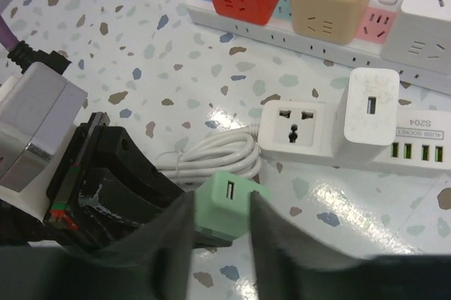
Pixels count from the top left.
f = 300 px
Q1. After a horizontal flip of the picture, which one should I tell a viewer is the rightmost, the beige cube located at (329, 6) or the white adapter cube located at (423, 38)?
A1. the beige cube

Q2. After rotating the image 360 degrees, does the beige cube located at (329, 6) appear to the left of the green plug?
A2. no

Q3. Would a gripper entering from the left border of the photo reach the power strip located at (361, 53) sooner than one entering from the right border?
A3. no

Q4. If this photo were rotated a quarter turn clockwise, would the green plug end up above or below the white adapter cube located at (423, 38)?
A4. above

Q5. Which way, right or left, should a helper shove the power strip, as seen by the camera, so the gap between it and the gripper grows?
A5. right

